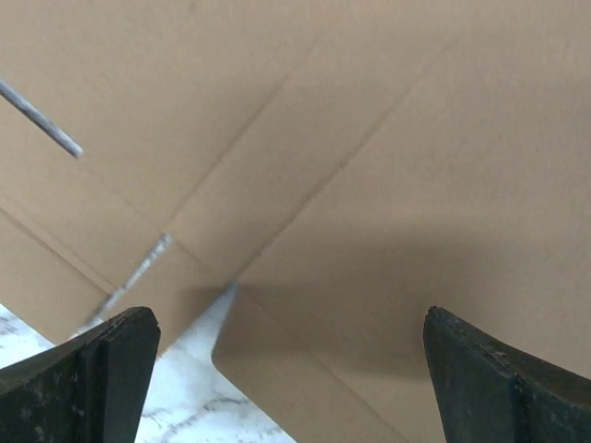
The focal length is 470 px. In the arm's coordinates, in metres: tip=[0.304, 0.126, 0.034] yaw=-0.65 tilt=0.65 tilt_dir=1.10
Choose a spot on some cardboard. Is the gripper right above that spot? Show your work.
Cardboard: pixel (490, 161)
Going straight down, the gripper lands at: (298, 298)
Gap right in the image ≈ 0.062 m
Gap up in the image ≈ 0.049 m
Image right, in the arm's axes = (cos(yaw), sin(yaw)) = (cos(-0.65), sin(-0.65)) = (0.796, -0.605)
Image up, in the arm's axes = (-sin(yaw), cos(yaw)) = (0.605, 0.796)
Move = gap right × image right + gap up × image up = 0.062 × (0.796, -0.605) + 0.049 × (0.605, 0.796) = (0.079, 0.001) m
Goal = tip + move = (0.304, 0.126) + (0.079, 0.001) = (0.383, 0.127) m
Distance to move = √(0.079² + 0.001²) = 0.079 m
Lined up (within 0.02 m)? 0.079 ≥ 0.02, so no
